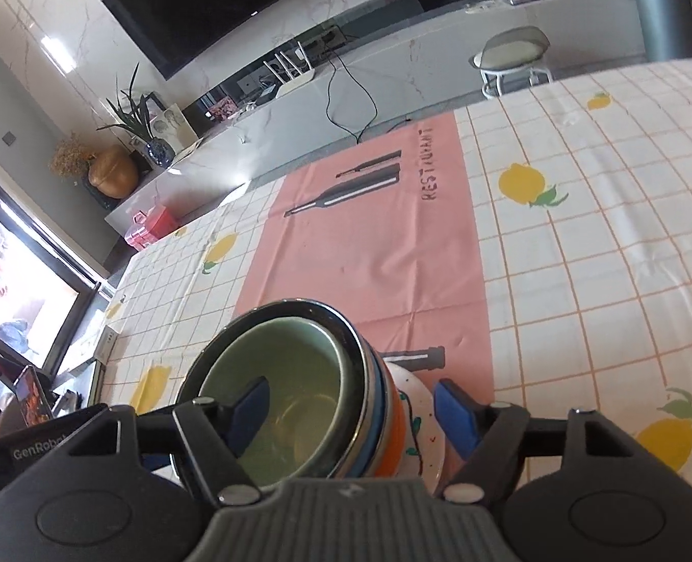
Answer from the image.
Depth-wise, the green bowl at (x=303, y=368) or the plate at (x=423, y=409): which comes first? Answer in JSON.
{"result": "green bowl"}
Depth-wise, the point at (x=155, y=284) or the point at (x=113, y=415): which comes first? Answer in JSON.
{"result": "point at (x=113, y=415)"}
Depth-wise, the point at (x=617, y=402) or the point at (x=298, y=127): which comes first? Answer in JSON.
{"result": "point at (x=617, y=402)"}
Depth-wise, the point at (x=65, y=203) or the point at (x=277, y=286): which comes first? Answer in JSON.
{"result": "point at (x=277, y=286)"}
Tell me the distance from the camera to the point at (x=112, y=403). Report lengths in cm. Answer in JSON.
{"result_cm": 48.2}
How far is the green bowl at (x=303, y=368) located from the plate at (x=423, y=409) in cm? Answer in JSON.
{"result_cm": 9.5}
